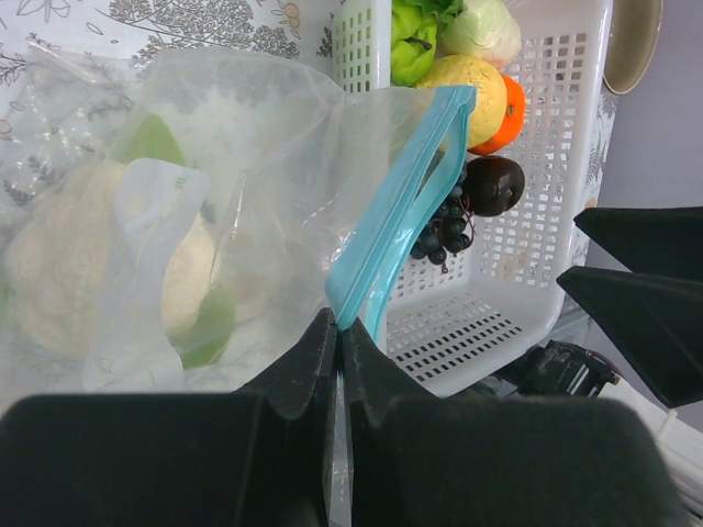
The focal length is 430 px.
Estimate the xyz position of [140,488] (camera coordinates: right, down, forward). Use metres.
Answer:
(-0.014, 0.015, 0.029)

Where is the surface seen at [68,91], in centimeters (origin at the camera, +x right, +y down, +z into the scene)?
(-16.1, -10.4, 25.0)

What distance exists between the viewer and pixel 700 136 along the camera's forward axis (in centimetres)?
59.7

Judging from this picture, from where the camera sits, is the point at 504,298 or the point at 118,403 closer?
the point at 118,403

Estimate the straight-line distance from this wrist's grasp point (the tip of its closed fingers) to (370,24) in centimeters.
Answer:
18.6

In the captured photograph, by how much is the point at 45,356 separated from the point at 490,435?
0.33m

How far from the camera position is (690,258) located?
0.24 metres

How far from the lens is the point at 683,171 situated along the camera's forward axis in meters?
0.62

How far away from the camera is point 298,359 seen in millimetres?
97

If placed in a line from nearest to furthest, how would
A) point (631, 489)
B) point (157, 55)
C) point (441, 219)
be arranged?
point (631, 489)
point (157, 55)
point (441, 219)

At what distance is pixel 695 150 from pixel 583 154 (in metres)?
0.35

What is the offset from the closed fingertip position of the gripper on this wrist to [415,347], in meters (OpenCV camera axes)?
(0.073, 0.061, 0.275)

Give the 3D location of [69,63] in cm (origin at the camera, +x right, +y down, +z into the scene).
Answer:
(-15.9, -11.9, 24.7)

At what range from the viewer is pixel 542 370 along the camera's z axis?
1.677 feet

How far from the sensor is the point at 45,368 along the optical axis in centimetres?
28.3

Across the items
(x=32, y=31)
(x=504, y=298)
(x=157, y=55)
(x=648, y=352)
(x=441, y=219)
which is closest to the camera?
(x=648, y=352)

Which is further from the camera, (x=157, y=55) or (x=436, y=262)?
(x=436, y=262)

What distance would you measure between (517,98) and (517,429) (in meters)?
0.42

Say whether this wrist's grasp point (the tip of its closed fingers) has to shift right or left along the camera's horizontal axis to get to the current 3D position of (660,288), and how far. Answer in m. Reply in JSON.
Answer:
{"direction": "right", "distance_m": 0.146}

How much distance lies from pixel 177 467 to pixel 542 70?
0.46 meters

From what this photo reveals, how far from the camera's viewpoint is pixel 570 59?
14.76 inches

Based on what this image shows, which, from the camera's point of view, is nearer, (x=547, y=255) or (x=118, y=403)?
(x=118, y=403)

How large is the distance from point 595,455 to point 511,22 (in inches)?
15.45

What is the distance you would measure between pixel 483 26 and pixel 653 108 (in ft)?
1.56

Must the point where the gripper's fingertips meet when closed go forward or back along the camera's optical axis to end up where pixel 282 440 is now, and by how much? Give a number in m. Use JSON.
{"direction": "back", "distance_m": 0.108}

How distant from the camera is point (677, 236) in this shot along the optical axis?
0.793ft

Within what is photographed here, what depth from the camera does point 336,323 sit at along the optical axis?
127 millimetres
